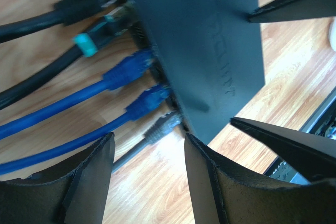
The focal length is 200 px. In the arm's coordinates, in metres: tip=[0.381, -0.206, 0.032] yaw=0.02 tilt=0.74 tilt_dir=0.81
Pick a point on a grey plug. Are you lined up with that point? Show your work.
Grey plug: pixel (161, 128)
Where the gripper would land, going straight down: (141, 134)
Error right in the image ≈ 0.014 m
Error up in the image ≈ 0.004 m
Image right, in the arm's axes = (cos(yaw), sin(yaw)) = (cos(0.02), sin(0.02)) = (1.000, 0.020)
Image up, in the arm's axes = (-sin(yaw), cos(yaw)) = (-0.020, 1.000)
Move = error right * image right + error up * image up = 0.014 * (1.000, 0.020) + 0.004 * (-0.020, 1.000) = (0.014, 0.004) m
Goal = tip + move = (0.381, -0.206) + (0.014, 0.004) = (0.395, -0.202) m
Length of the move = sqrt(0.014^2 + 0.004^2) = 0.015 m
Lined up (within 0.02 m)? 0.015 < 0.02, so yes
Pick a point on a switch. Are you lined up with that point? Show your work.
Switch: pixel (210, 60)
Where the gripper would land, going straight down: (141, 134)
Error right in the image ≈ 0.051 m
Error up in the image ≈ 0.055 m
Image right, in the arm's axes = (cos(yaw), sin(yaw)) = (cos(0.02), sin(0.02)) = (1.000, 0.020)
Image up, in the arm's axes = (-sin(yaw), cos(yaw)) = (-0.020, 1.000)
Move = error right * image right + error up * image up = 0.051 * (1.000, 0.020) + 0.055 * (-0.020, 1.000) = (0.050, 0.056) m
Goal = tip + move = (0.381, -0.206) + (0.050, 0.056) = (0.431, -0.150) m
Length of the move = sqrt(0.050^2 + 0.056^2) = 0.075 m
Lined up (within 0.02 m)? 0.075 >= 0.02, so no
